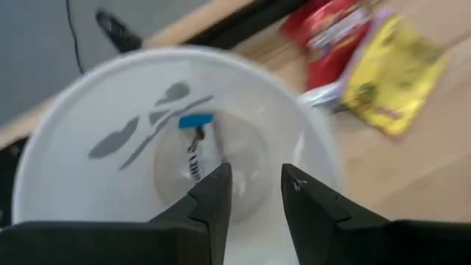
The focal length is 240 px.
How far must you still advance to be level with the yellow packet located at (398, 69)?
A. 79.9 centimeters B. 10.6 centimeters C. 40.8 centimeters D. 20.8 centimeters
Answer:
B. 10.6 centimeters
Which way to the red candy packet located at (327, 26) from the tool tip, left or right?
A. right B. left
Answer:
A. right
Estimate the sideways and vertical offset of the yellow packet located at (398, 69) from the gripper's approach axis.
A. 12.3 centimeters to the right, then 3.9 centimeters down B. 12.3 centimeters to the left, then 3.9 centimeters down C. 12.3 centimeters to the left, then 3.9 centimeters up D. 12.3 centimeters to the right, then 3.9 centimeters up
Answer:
D. 12.3 centimeters to the right, then 3.9 centimeters up
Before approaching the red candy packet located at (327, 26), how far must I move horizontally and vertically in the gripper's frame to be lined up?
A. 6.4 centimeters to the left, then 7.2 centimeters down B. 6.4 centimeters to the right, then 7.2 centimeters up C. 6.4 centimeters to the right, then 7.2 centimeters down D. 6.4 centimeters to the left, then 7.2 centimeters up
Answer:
B. 6.4 centimeters to the right, then 7.2 centimeters up
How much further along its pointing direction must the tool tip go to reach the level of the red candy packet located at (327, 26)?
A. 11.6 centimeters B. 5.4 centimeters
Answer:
A. 11.6 centimeters
